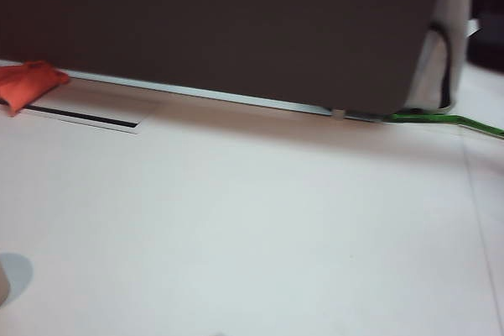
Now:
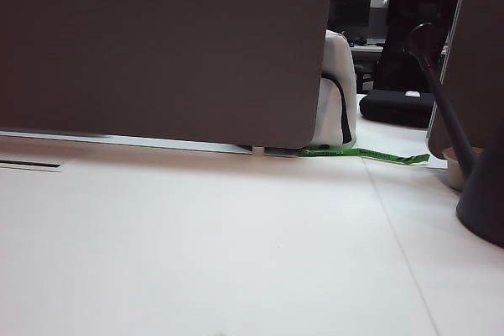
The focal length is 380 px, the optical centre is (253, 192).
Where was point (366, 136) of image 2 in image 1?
[470, 93]
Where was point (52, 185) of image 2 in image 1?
[130, 150]
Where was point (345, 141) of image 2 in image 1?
[442, 105]
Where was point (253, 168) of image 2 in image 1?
[331, 137]
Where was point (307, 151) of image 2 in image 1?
[395, 116]
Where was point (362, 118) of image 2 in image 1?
[467, 61]
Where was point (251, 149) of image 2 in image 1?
[330, 110]
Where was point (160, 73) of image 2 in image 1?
[238, 24]
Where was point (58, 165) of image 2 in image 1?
[135, 125]
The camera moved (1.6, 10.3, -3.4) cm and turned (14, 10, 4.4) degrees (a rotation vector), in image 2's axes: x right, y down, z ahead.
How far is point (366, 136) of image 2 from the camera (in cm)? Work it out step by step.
In image 1: (470, 93)
Lens distortion: small
With the camera's turn undone = (470, 93) rotated by (-14, -10, -4.4) degrees = (380, 180)
Shift in y = 180 - 136 = 44 px
Pixels from centre = 180 - 192 = -12 px
Depth = (focal length * move down - pixels from centre * move ahead) / shift = (380 * 10.3 - (-12) * (-3.4)) / 44 = (3914 - 40.8) / 44 = 3873.2 / 44 = 88.0 cm
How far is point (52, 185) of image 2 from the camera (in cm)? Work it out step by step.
In image 1: (130, 150)
Lens distortion: small
With the camera's turn undone = (130, 150) rotated by (-14, -10, -4.4) degrees = (51, 257)
Shift in y = 257 - 185 = 72 px
Pixels from centre = 257 - 192 = 65 px
Depth = (focal length * move down - pixels from centre * move ahead) / shift = (380 * 10.3 - 65 * (-3.4)) / 72 = (3914 - (-221)) / 72 = 4135 / 72 = 57.4 cm
